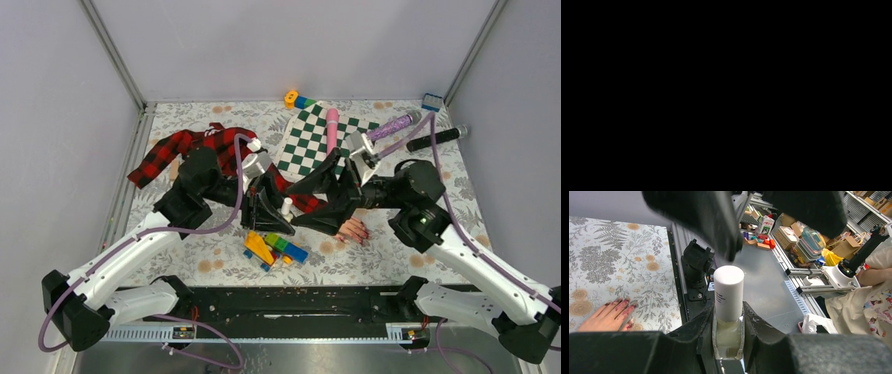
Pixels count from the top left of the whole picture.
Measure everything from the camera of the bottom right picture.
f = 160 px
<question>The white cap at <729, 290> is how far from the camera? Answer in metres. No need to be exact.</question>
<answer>Somewhere near 0.08 metres.</answer>
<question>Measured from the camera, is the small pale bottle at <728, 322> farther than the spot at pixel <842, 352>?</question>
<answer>Yes</answer>
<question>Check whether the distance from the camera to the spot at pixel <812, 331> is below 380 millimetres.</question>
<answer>No</answer>
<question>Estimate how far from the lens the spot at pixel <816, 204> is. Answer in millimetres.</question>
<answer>96 millimetres or so.</answer>
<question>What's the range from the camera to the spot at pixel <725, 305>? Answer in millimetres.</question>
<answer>I'd estimate 89 millimetres.</answer>
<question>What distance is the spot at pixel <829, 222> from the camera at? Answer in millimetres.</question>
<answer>That's 92 millimetres.</answer>
